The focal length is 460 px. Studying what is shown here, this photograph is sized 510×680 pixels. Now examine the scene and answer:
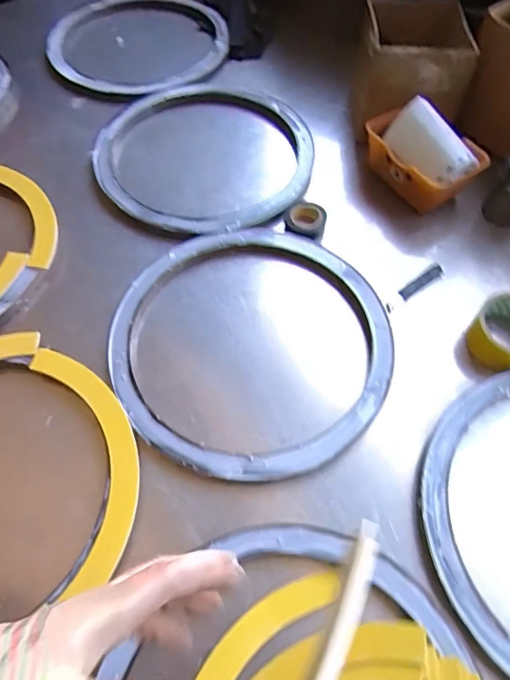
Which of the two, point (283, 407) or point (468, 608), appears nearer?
point (468, 608)

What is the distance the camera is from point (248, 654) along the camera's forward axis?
0.398 m

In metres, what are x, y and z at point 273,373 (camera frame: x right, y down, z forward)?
(0.022, 0.041, 0.555)

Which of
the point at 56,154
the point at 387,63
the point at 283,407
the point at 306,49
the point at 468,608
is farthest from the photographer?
the point at 306,49

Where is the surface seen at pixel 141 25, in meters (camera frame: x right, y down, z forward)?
(-0.224, -0.623, 0.930)

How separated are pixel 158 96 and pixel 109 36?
0.734 feet

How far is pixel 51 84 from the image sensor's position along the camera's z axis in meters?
0.825

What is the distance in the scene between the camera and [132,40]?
924 millimetres

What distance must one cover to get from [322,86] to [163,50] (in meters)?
0.337

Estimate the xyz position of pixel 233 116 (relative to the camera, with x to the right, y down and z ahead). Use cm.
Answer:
(-3.8, -38.7, 80.8)

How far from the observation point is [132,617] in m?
0.245

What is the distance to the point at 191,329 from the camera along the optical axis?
23.09 inches

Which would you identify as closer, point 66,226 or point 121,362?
point 121,362

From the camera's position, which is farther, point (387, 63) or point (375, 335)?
point (387, 63)

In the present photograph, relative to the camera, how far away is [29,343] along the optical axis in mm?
538

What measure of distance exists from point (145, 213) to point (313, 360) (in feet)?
1.070

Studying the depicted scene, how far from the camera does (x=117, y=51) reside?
91.0 cm

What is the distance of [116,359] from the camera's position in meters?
0.543

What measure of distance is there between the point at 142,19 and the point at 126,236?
559mm

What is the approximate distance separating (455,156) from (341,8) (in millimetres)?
435

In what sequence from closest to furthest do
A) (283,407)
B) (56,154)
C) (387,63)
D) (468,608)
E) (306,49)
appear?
(468,608), (283,407), (387,63), (56,154), (306,49)

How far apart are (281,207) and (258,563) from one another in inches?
18.20

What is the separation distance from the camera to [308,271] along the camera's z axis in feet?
2.041
